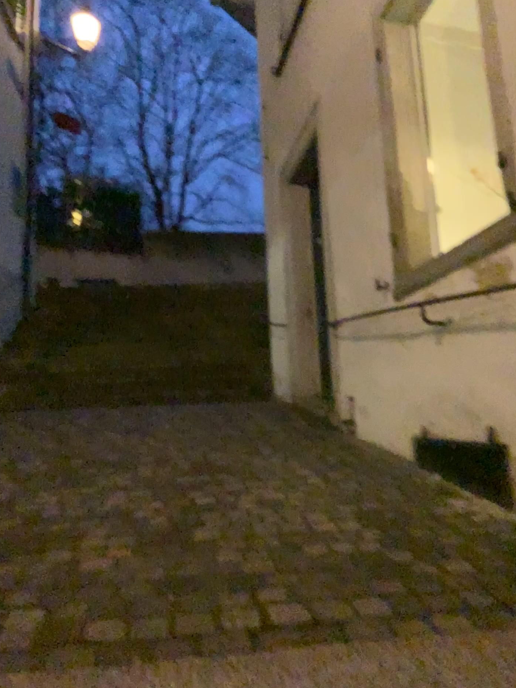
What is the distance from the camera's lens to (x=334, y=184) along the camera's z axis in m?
4.37

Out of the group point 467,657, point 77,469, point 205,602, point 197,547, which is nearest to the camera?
point 467,657

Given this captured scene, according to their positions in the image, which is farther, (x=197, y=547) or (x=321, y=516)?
(x=321, y=516)

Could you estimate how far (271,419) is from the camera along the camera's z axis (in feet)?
16.0

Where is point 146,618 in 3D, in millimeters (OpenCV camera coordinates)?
(-273, 678, 1477)

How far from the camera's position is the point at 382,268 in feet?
12.1

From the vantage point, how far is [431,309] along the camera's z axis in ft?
9.70

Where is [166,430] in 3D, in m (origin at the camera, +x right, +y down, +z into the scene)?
(-0.69, 0.66, 4.51)

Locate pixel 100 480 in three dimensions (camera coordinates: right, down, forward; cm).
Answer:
(-79, 68, 297)

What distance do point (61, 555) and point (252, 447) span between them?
1892 millimetres

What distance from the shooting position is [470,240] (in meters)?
2.55

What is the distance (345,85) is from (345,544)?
10.7ft

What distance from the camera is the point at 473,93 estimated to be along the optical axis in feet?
11.7

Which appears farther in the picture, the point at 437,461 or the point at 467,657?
the point at 437,461

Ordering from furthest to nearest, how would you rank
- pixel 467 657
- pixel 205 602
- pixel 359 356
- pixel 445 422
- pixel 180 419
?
pixel 180 419 > pixel 359 356 > pixel 445 422 > pixel 205 602 > pixel 467 657

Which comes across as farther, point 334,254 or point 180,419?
point 180,419

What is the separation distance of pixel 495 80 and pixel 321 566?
1.96 metres

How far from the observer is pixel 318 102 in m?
4.82

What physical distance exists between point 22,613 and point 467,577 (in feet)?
3.94

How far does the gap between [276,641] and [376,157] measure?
302cm

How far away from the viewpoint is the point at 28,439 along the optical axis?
4.54m

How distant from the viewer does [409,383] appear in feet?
10.5

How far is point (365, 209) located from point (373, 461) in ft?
5.26
